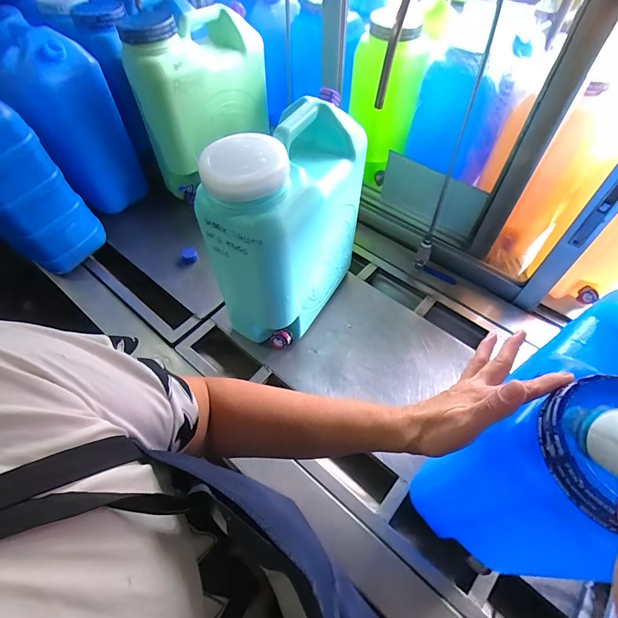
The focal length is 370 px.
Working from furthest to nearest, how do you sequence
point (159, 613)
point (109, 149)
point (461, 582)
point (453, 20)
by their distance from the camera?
point (109, 149) > point (453, 20) > point (461, 582) > point (159, 613)

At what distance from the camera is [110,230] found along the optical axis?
1123 millimetres

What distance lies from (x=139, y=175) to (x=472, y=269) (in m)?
0.970

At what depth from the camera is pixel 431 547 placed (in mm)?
647

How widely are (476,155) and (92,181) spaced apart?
108.7 cm

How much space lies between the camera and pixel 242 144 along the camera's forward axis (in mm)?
507

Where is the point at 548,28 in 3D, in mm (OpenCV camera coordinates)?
(567, -664, 871)

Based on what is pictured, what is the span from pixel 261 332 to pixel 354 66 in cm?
72.4

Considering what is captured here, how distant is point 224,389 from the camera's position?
365 millimetres

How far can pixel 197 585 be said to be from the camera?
7.45 inches

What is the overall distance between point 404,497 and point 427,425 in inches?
16.23

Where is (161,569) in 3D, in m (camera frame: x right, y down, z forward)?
(-0.072, 0.127, 0.179)

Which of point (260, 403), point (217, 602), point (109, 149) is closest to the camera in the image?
point (217, 602)

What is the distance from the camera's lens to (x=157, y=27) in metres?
0.811

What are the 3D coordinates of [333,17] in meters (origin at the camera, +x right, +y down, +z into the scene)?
(0.048, -0.574, 0.722)

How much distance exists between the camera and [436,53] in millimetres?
885

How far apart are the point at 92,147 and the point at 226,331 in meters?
0.658

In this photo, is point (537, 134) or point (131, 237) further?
point (131, 237)

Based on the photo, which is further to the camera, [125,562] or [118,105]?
[118,105]

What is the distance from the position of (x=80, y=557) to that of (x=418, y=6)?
1.392 metres

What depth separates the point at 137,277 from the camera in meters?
0.965

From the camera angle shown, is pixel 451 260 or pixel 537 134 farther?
pixel 451 260

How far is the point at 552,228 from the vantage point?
0.897 metres
